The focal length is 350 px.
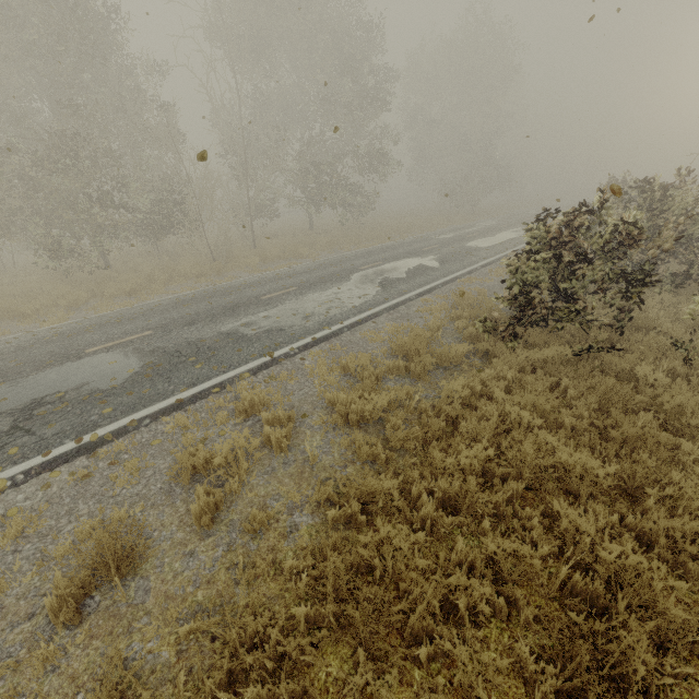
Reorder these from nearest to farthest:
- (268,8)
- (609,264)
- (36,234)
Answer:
(609,264), (36,234), (268,8)

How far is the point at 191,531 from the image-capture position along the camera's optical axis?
4.02m

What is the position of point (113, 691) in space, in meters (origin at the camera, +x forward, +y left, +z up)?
(2.64, 1.79, -2.59)

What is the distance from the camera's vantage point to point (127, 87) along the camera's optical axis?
54.2ft

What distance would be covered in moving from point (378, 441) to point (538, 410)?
2505 millimetres

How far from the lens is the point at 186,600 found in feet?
11.1

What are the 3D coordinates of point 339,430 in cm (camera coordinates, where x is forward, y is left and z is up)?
(553, 16, -129)

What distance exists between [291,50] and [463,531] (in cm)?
3032

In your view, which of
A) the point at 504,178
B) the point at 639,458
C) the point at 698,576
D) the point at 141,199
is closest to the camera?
the point at 698,576

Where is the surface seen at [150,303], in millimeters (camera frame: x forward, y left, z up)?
(12133, 6919, 1611)

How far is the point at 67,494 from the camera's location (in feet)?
15.2

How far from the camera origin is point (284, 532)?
157 inches

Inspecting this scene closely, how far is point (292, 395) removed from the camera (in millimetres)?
6531

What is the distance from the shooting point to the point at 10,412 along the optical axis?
19.9 feet

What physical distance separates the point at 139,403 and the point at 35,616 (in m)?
3.43

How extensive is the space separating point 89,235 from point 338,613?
1901cm

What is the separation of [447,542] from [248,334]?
6577 millimetres

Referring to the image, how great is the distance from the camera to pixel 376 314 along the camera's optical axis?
1005cm

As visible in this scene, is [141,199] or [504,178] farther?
[504,178]

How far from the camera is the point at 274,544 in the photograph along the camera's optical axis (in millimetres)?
3879

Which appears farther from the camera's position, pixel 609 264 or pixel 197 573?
pixel 609 264
